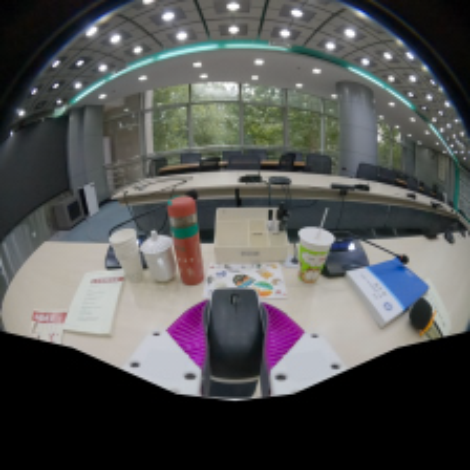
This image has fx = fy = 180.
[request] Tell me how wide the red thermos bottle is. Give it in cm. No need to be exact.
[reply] 5cm
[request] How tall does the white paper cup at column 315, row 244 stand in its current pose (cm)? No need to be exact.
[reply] 13cm
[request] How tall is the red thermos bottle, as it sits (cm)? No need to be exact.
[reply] 22cm
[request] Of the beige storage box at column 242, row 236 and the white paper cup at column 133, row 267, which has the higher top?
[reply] the beige storage box
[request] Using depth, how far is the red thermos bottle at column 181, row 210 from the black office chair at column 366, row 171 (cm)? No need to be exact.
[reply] 368cm
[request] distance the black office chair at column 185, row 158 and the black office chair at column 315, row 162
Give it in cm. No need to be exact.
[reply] 290cm
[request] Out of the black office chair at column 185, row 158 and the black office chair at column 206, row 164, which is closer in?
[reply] the black office chair at column 206, row 164
